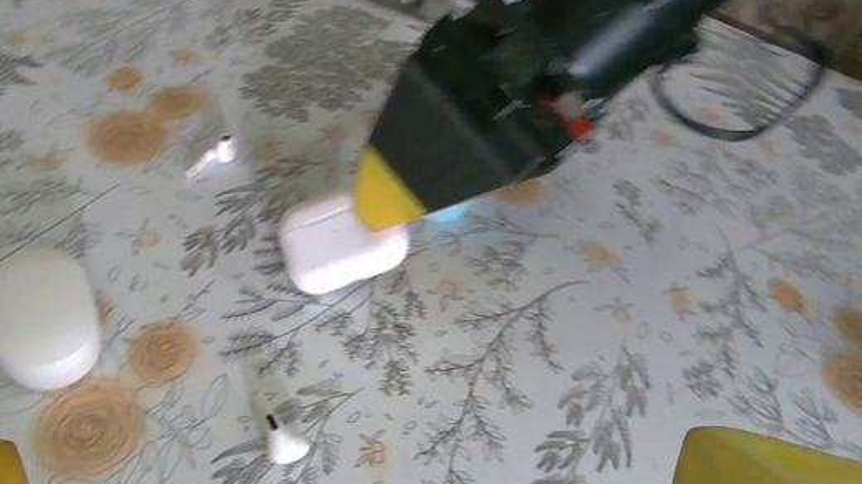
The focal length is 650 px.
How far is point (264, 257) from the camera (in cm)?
31.7
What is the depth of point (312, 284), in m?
0.29
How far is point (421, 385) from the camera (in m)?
0.28
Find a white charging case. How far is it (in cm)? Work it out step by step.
Location: (334, 254)
Edges: (331, 195), (355, 280)
Span in the image = √((355 - 331)² + (280 - 195)²) = 88 px
Actual span ≈ 3.9 cm
Distance from the camera = focal length × actual span / span in the image = 650 × 3.9 / 88 = 28.8 cm
